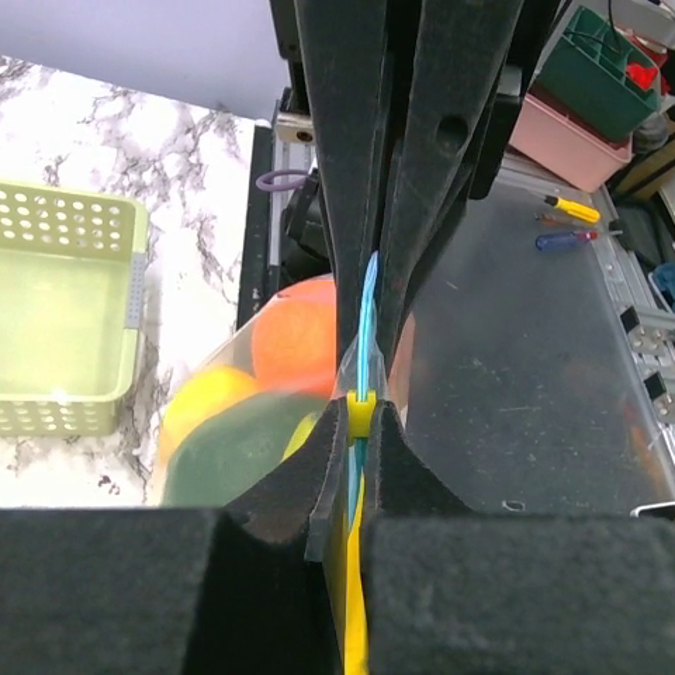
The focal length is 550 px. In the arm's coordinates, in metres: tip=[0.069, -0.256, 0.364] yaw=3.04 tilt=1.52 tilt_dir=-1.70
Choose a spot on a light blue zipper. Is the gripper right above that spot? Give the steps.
Light blue zipper: pixel (369, 303)
Spot straight below the gripper: (227, 630)
Error right in the image ≈ -0.004 m
Error up in the image ≈ 0.026 m
Image right, in the arm's axes = (cos(yaw), sin(yaw)) = (cos(3.04), sin(3.04)) = (-0.995, 0.101)
Image up, in the arm's axes = (-sin(yaw), cos(yaw)) = (-0.101, -0.995)
Move = error right × image right + error up × image up = -0.004 × (-0.995, 0.101) + 0.026 × (-0.101, -0.995) = (0.001, -0.026) m
Goal = tip + move = (0.069, -0.256) + (0.001, -0.026) = (0.070, -0.282) m
Distance to move = √(0.001² + (-0.026)²) = 0.026 m
Lined up (within 0.02 m)? 0.026 ≥ 0.02, so no
